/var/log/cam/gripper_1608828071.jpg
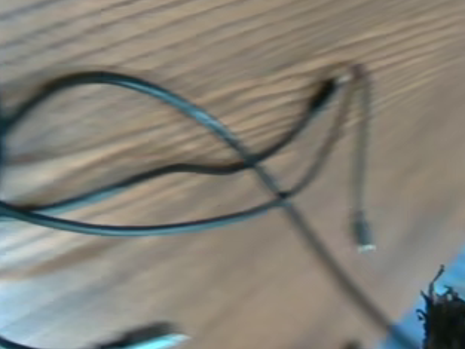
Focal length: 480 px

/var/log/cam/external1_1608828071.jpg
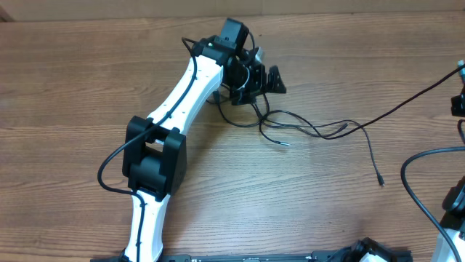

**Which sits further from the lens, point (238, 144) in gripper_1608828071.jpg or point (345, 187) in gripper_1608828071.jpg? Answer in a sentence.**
Point (345, 187) in gripper_1608828071.jpg is the more distant one.

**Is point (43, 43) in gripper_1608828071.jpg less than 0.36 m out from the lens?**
Yes.

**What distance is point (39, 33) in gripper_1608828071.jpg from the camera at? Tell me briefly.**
Approximately 0.172 m.

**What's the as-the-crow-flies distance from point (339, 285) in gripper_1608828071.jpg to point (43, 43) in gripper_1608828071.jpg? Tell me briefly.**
Just about 0.383 m.

